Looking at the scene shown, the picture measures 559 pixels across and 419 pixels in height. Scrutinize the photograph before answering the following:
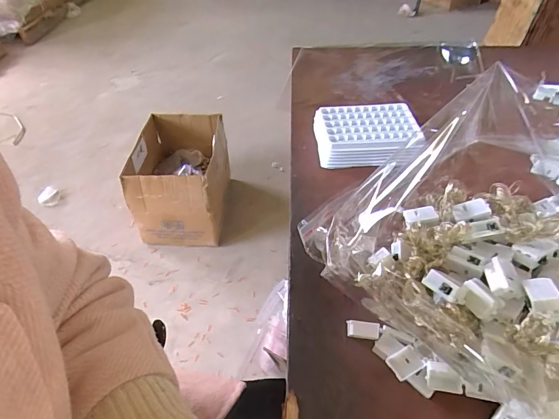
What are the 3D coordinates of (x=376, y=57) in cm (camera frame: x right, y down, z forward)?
(19.0, -29.9, 74.3)

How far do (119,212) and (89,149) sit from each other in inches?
20.03

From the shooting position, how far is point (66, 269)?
0.279 metres

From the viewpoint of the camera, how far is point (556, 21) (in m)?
1.178

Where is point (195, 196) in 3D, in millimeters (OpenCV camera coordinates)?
(-257, -41, 1104)

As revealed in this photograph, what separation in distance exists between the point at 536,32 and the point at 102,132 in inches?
71.87

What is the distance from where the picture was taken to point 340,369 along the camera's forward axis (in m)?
0.317

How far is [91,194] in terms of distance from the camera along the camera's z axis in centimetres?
146.8

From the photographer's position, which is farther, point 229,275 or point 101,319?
point 229,275

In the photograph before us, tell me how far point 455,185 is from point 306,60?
55.4 cm

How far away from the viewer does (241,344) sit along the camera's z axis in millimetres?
1072

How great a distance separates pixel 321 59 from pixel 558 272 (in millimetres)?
618

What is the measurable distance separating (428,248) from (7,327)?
0.960ft

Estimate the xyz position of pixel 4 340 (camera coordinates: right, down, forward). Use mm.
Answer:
(-142, 67, 182)

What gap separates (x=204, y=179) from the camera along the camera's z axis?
1.093m

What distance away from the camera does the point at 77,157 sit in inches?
64.50

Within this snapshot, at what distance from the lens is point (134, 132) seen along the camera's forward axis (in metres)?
1.764

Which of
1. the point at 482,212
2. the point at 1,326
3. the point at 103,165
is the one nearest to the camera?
the point at 1,326

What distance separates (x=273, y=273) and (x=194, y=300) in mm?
273

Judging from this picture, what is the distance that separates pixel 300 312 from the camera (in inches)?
13.89

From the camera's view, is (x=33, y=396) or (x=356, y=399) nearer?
(x=33, y=396)

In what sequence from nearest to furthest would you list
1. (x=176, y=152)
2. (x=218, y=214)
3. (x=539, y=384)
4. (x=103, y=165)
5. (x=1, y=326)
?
(x=1, y=326) → (x=539, y=384) → (x=218, y=214) → (x=176, y=152) → (x=103, y=165)

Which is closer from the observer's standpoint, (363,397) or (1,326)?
(1,326)
